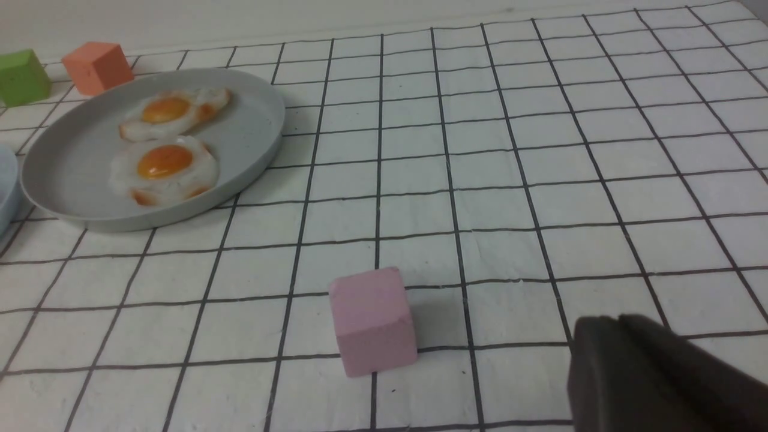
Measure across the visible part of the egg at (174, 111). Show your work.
Actual size: about 8.4 cm
Opposite edges: (120, 123), (228, 101)
Size in pixels = sqrt((228 - 120)^2 + (123 - 101)^2) = 110 px
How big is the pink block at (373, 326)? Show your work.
Actual size: about 4.7 cm
Opposite edges: (361, 273), (384, 370)
Size in pixels = sqrt((384 - 361)^2 + (370 - 273)^2) = 100 px
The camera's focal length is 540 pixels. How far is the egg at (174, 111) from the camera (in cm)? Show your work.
Distance = focal length * actual size / size in pixels = 540 * 8.4 / 110 = 41.2 cm
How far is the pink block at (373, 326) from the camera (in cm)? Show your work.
Distance = focal length * actual size / size in pixels = 540 * 4.7 / 100 = 25.4 cm
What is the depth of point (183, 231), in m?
0.35
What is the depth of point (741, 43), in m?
0.47
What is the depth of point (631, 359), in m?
0.09
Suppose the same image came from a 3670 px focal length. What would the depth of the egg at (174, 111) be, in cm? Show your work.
Distance = focal length * actual size / size in pixels = 3670 * 8.4 / 110 = 280.3 cm
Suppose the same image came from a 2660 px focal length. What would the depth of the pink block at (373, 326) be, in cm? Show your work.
Distance = focal length * actual size / size in pixels = 2660 * 4.7 / 100 = 125.0 cm
